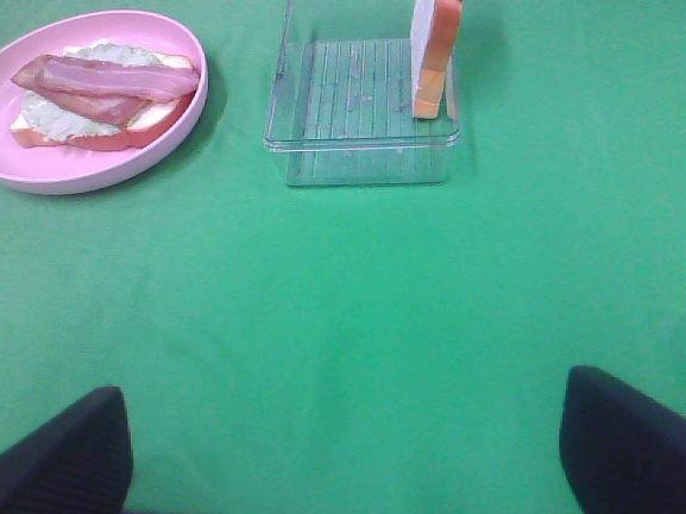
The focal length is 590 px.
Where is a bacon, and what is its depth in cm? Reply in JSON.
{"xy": [61, 74], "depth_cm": 47.8}
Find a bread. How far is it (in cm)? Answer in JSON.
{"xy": [435, 23], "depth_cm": 39.0}
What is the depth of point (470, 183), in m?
0.418
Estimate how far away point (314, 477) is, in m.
0.315
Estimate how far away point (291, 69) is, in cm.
48.3
